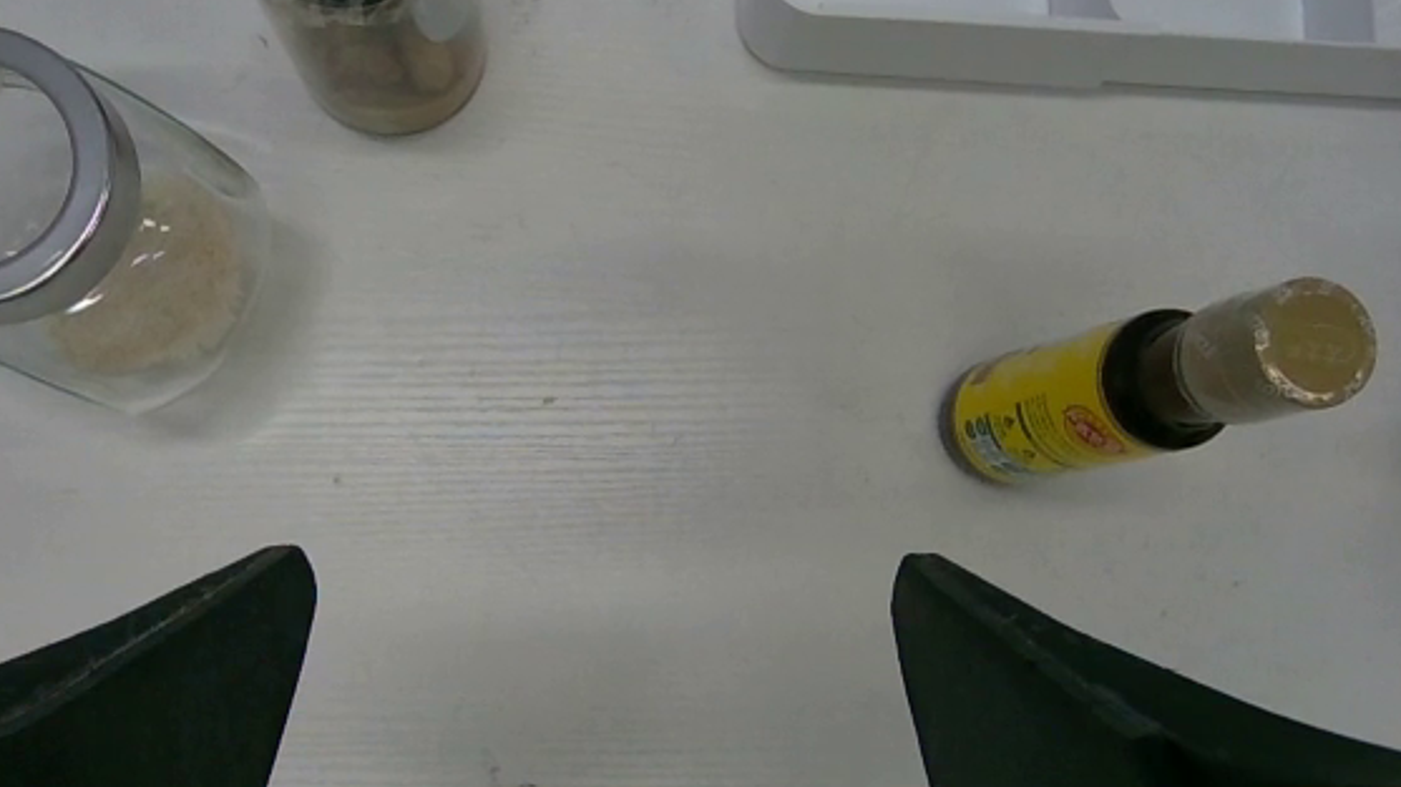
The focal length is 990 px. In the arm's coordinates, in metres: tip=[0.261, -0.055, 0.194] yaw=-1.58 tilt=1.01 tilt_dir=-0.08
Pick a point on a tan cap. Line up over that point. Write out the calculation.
Tan cap: at (1289, 348)
Spot straight below the gripper: (558, 574)
Error right in the image ≈ 0.142 m
Error up in the image ≈ 0.046 m
Image right, in the arm's axes = (cos(yaw), sin(yaw)) = (cos(-1.58), sin(-1.58)) = (-0.009, -1.000)
Image up, in the arm's axes = (-sin(yaw), cos(yaw)) = (1.000, -0.009)
Move = error right × image right + error up × image up = 0.142 × (-0.009, -1.000) + 0.046 × (1.000, -0.009) = (0.045, -0.142) m
Target = tip + move = (0.261, -0.055) + (0.045, -0.142) = (0.306, -0.197) m
Length of the move = √(0.045² + (-0.142)²) = 0.149 m
Already lined up (within 0.02 m)? 0.149 ≥ 0.02, so no
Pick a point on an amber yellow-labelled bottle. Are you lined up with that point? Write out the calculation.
Amber yellow-labelled bottle: at (1143, 385)
Spot straight below the gripper: (558, 574)
Error right in the image ≈ 0.136 m
Error up in the image ≈ 0.046 m
Image right, in the arm's axes = (cos(yaw), sin(yaw)) = (cos(-1.58), sin(-1.58)) = (-0.009, -1.000)
Image up, in the arm's axes = (-sin(yaw), cos(yaw)) = (1.000, -0.009)
Move = error right × image right + error up × image up = 0.136 × (-0.009, -1.000) + 0.046 × (1.000, -0.009) = (0.045, -0.136) m
Target = tip + move = (0.261, -0.055) + (0.045, -0.136) = (0.306, -0.191) m
Length of the move = √(0.045² + (-0.136)²) = 0.143 m
Lined up (within 0.02 m)? 0.143 ≥ 0.02, so no
